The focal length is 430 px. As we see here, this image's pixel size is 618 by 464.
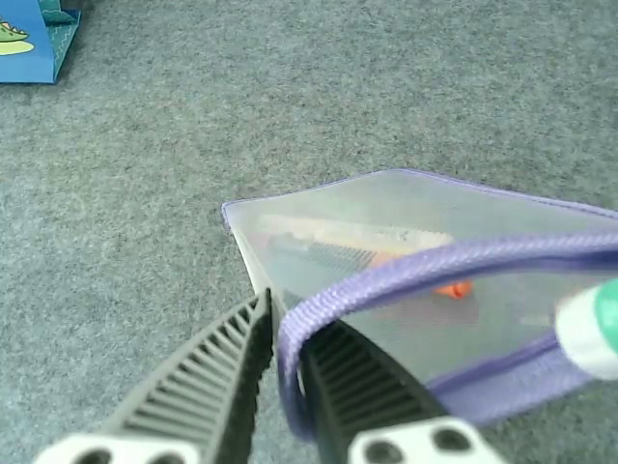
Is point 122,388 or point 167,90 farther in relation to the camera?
point 167,90

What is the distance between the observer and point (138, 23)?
38.1cm

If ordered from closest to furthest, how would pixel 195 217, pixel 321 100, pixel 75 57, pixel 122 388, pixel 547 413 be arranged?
pixel 547 413, pixel 122 388, pixel 195 217, pixel 321 100, pixel 75 57

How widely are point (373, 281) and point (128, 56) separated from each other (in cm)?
34.9

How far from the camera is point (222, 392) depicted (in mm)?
90

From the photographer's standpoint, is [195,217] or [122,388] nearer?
[122,388]

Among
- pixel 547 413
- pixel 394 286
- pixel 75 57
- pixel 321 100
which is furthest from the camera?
pixel 75 57

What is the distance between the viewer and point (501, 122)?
0.323 meters

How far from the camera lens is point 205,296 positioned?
0.944 feet

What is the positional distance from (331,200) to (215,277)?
9.5 centimetres

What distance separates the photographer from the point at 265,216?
30.3 centimetres

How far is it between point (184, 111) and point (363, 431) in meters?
0.313

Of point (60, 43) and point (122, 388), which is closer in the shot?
point (122, 388)

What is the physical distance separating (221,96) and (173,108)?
3.9cm

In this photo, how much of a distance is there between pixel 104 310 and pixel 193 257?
66mm

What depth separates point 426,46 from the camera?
0.354m

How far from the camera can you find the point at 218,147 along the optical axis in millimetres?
330

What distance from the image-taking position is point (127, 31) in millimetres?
379

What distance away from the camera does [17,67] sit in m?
0.348

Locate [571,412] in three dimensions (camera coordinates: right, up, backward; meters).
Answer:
(0.150, -0.102, -0.249)

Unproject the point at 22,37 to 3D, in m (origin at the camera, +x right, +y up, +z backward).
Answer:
(-0.222, 0.152, -0.339)

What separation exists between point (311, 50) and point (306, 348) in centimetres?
30.8

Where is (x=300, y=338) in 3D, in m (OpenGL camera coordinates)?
(-0.002, -0.026, -0.108)
